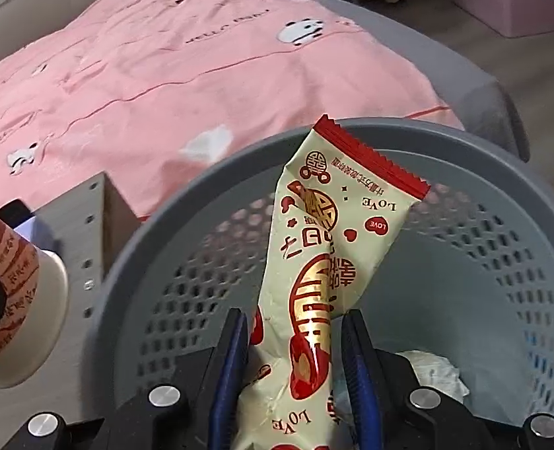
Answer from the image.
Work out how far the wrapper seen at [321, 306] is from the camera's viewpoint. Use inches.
3.7 in

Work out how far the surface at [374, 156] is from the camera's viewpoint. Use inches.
5.5 in

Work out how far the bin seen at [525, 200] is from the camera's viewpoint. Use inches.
7.1 in

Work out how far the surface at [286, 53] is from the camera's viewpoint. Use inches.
23.5 in

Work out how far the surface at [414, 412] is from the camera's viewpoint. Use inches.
2.8 in

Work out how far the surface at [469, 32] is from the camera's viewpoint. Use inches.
60.0 in

